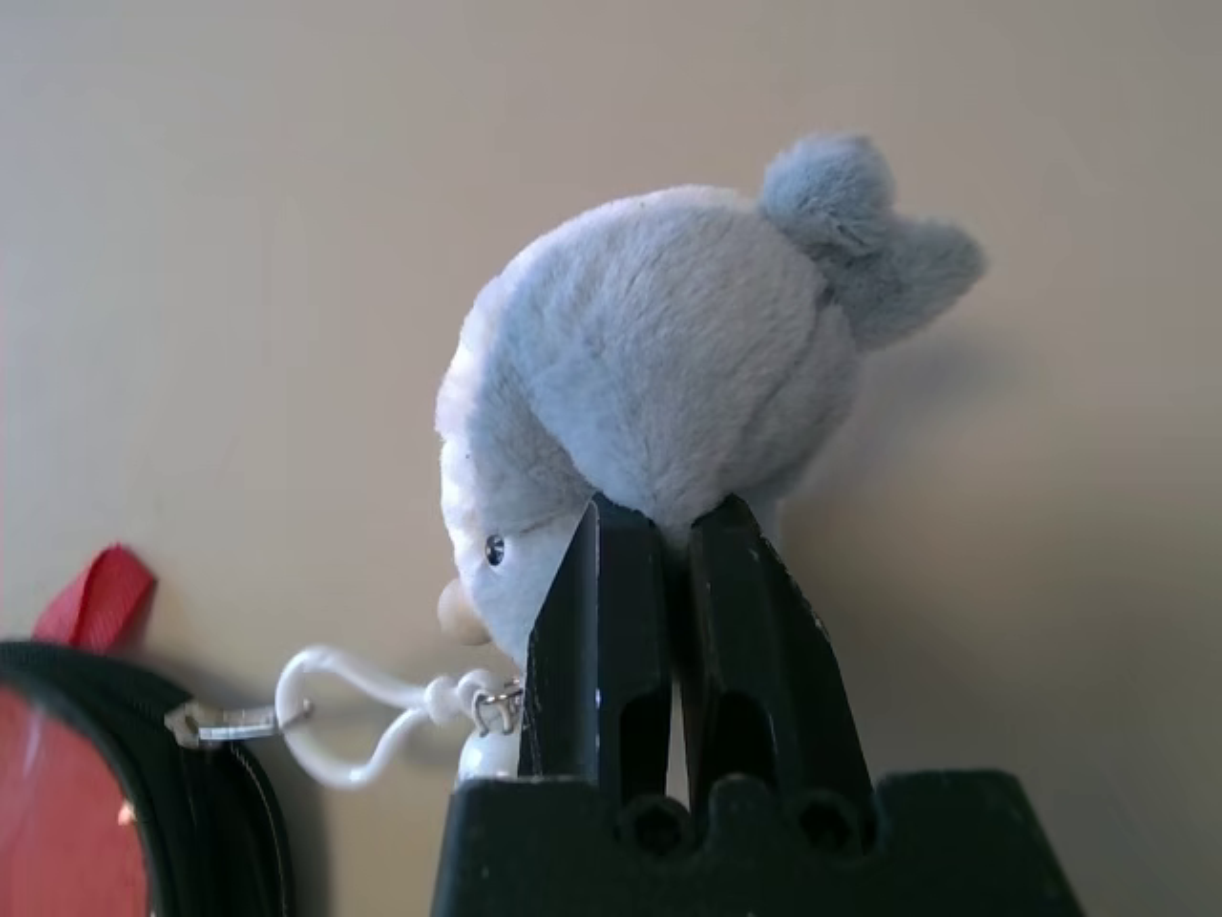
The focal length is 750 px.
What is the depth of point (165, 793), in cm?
14.7
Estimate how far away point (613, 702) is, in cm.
7.8
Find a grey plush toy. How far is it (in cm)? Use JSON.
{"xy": [659, 358], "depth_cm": 10.8}
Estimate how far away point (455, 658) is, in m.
0.158
